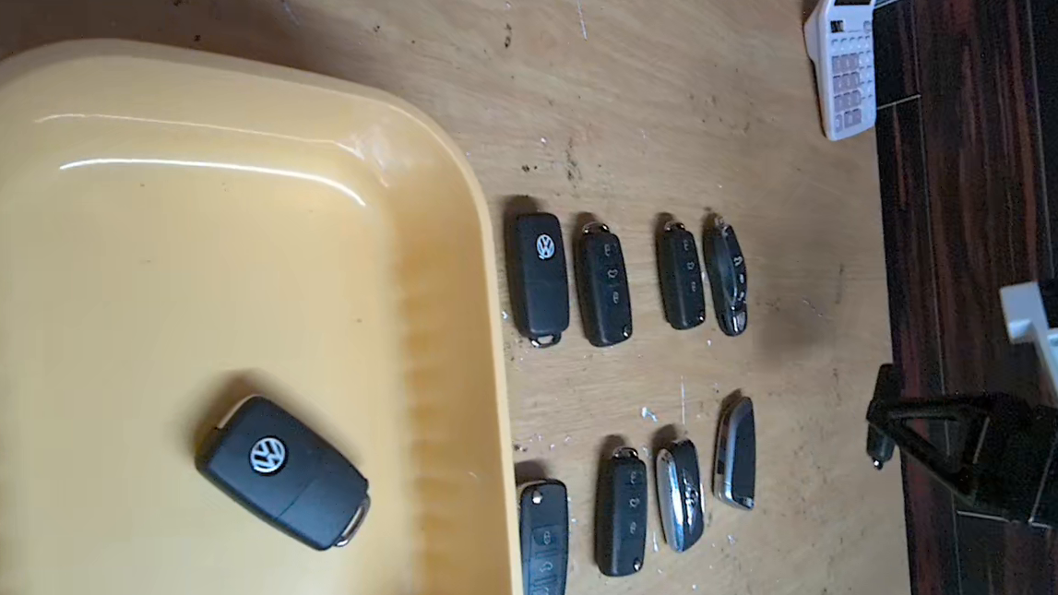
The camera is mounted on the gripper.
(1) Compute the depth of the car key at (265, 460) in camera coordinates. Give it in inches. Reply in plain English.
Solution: It's roughly 9.2 inches from the lens.
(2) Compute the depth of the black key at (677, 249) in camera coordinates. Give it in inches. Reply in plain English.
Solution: It's roughly 17.0 inches from the lens.
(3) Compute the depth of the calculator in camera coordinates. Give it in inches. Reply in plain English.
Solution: It's roughly 24.4 inches from the lens.
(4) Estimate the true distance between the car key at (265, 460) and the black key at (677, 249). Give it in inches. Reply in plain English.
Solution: Approximately 11.4 inches.
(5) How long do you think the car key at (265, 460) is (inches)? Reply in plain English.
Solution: I'd guess 2.7 inches.
